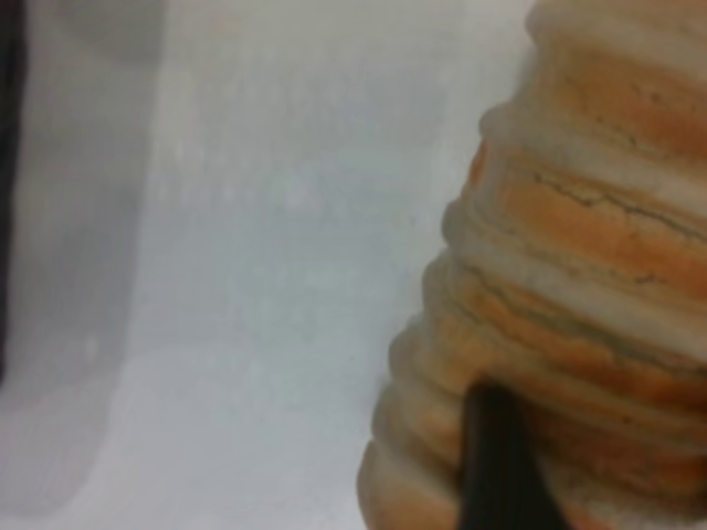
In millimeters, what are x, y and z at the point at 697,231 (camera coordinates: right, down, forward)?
(53, -6, 103)

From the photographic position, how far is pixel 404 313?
0.523 feet

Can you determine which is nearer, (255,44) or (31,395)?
(255,44)

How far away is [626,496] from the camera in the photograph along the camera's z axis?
11.3 centimetres

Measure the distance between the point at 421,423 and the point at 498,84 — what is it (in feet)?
0.25

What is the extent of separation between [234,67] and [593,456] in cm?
11.5

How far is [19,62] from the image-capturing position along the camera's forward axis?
0.558 ft

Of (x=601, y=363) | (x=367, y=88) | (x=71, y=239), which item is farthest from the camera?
(x=71, y=239)

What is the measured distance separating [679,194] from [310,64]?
3.45 inches

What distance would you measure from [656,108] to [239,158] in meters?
0.10

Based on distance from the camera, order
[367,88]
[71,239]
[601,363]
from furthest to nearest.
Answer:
[71,239], [367,88], [601,363]

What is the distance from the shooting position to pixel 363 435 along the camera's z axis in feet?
0.55

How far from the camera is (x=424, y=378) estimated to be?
0.12 m

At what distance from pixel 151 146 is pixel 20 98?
37mm

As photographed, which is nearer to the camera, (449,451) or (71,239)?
(449,451)

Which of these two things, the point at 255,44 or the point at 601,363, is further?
the point at 255,44

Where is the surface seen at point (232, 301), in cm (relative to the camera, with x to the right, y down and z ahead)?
(-2.9, 0.8, 17.0)

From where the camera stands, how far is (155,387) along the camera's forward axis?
0.588ft

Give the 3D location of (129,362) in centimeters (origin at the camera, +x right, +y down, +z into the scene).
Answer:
(-5.8, 2.5, 18.0)

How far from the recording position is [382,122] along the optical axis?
0.15 m

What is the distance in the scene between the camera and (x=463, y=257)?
0.12 m

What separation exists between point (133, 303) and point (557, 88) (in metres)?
0.12

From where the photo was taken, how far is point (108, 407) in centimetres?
18.4
